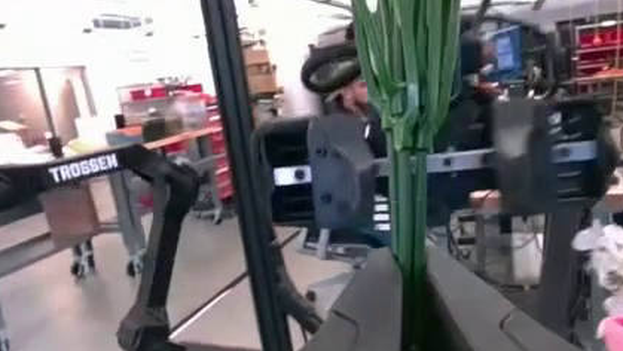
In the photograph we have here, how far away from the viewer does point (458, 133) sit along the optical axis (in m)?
0.253

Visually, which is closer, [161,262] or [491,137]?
[491,137]

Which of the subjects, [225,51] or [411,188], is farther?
[225,51]

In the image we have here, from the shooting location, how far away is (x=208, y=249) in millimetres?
4426

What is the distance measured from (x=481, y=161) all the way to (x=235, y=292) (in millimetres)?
3343

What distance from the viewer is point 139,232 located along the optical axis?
396.7cm

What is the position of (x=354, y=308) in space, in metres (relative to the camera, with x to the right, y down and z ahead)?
(0.007, 0.021, 0.074)

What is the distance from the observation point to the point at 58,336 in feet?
10.170

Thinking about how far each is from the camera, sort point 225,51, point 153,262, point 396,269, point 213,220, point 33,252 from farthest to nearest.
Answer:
point 213,220 → point 33,252 → point 153,262 → point 225,51 → point 396,269

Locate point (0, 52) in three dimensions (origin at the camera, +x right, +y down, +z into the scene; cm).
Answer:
(-280.2, -110.7, 463.5)

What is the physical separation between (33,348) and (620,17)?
564.2 cm

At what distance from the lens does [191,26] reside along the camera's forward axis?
212.11 inches

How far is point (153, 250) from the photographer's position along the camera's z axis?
793mm

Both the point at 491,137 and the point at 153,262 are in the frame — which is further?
the point at 153,262

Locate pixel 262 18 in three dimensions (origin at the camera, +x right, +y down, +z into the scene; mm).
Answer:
(-497, -1630, 5132)

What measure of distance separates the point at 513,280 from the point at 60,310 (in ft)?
10.070

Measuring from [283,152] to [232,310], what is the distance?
3.033 metres

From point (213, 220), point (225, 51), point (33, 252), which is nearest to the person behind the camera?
point (225, 51)

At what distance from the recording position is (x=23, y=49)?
4.718m

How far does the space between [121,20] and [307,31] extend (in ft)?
6.199

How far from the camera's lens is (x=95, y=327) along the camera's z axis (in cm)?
313.0

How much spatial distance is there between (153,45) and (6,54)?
130.3 centimetres

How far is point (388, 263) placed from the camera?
0.093m
